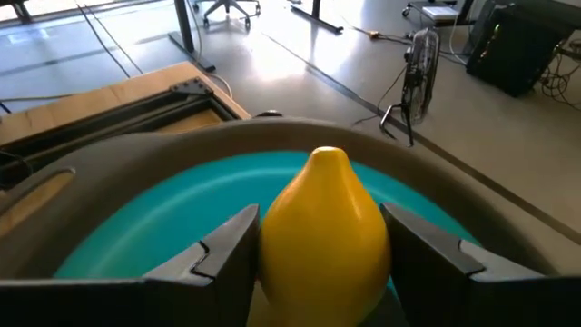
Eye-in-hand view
Which would the camera see as farther away: the spot at pixel (477, 84) or the spot at pixel (285, 267)? Answer: The spot at pixel (477, 84).
the spot at pixel (312, 200) further from lens than the spot at pixel (182, 158)
Return a boolean. Answer: False
Which is closest to the camera between the yellow fruit located at (326, 226) and the spot at pixel (289, 133)? Answer: The yellow fruit located at (326, 226).
What's the distance to the spot at pixel (374, 212) from the camera position? Don't use digits. Answer: Nine centimetres.
How far is the spot at pixel (308, 186) from me, looking through this camera? Don't use digits. Answer: Nine centimetres.
